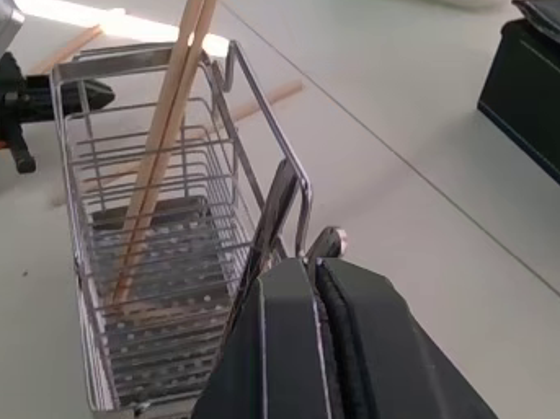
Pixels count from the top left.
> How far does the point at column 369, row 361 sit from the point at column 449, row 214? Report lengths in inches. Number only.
17
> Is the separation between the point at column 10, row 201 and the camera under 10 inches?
no
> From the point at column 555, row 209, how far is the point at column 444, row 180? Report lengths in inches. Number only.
3
